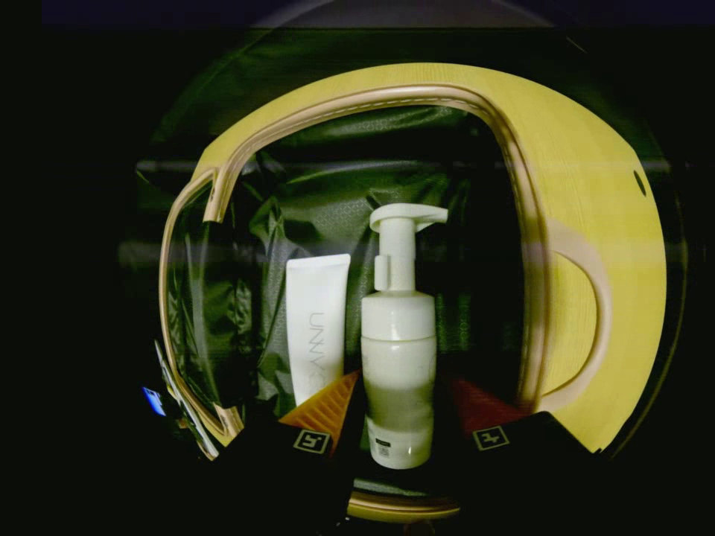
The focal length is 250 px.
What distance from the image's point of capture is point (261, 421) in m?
0.080

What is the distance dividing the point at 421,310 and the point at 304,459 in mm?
92

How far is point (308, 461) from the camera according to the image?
0.057 metres

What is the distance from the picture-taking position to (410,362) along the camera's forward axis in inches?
4.25

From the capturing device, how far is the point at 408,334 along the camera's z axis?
0.110m

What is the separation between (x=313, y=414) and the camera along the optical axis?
9.4 centimetres

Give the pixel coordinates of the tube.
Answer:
[316,321]

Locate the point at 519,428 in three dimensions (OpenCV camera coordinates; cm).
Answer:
(5.9, 6.9, 5.8)

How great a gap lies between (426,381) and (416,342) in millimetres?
26

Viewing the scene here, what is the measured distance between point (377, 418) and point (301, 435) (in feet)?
0.174

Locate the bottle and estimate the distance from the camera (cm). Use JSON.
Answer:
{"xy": [400, 334], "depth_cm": 11.0}

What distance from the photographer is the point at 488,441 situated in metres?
0.056

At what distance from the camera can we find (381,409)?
10.9cm

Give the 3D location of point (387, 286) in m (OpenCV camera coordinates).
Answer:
(0.015, 0.010, 0.121)

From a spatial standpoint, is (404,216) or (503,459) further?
(404,216)

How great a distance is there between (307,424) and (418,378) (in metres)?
0.060

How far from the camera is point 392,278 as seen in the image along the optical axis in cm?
12.1
